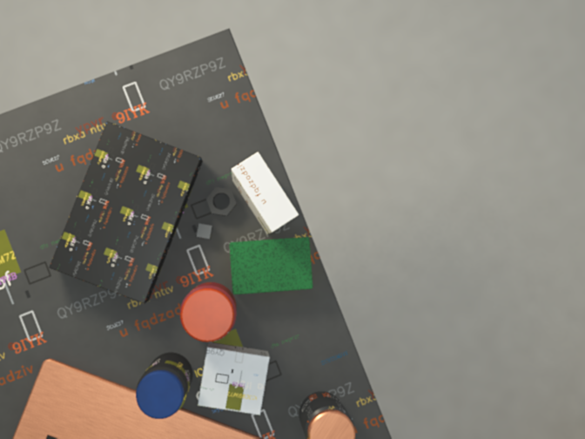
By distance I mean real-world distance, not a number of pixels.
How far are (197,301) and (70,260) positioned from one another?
19.7 cm

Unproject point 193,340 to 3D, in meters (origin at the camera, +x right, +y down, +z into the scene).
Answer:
(-0.145, 0.176, 1.009)

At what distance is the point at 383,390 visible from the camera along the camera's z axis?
1.898m

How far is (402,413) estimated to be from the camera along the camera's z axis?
6.234 feet

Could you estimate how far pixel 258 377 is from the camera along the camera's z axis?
959 mm

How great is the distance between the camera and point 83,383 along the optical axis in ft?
3.225

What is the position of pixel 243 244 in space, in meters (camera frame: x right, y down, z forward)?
(-0.070, 0.035, 0.984)

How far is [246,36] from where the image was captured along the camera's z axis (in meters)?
1.906

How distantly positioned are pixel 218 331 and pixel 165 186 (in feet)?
0.713

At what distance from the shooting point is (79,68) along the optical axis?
186.8 cm

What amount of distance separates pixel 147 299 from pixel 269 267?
178 millimetres

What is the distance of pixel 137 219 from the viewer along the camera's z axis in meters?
0.959

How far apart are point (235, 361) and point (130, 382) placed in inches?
6.59

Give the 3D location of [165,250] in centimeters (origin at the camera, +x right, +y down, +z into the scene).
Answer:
(-17.9, 4.4, 97.4)

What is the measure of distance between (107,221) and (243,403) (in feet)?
1.031

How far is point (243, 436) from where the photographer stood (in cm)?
99.8

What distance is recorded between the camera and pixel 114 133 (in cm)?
96.1

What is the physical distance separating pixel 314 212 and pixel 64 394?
103.5 cm
